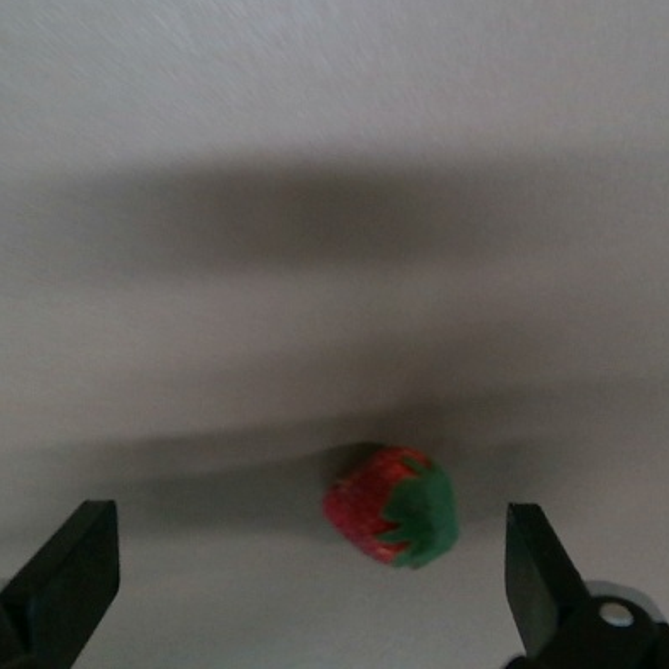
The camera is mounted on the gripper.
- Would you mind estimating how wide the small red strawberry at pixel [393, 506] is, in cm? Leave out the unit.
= 3.1
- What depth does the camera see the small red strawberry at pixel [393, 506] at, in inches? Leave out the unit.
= 6.6
